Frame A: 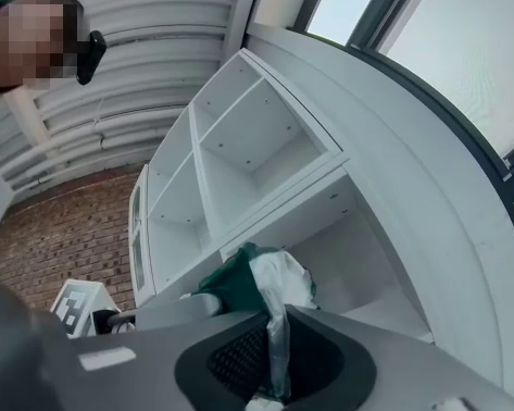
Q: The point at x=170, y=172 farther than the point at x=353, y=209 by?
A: 0.517 m
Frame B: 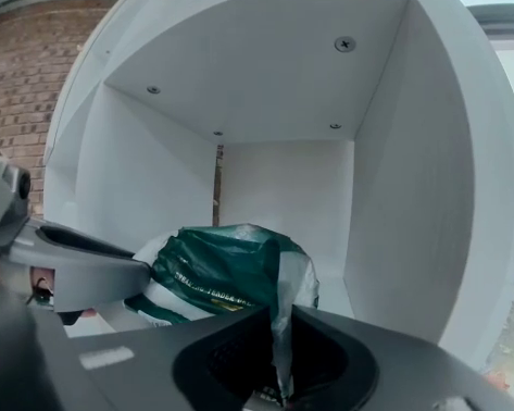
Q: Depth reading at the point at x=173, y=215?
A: 0.232 m
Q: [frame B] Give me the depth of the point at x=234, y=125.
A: 0.239 m
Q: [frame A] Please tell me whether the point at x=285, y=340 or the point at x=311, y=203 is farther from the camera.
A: the point at x=311, y=203
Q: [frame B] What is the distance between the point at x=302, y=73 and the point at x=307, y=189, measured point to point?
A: 0.175 m
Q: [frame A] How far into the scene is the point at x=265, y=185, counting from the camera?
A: 0.587 m
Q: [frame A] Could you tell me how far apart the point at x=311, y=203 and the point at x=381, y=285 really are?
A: 0.293 m
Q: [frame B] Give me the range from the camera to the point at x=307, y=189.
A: 0.264 m
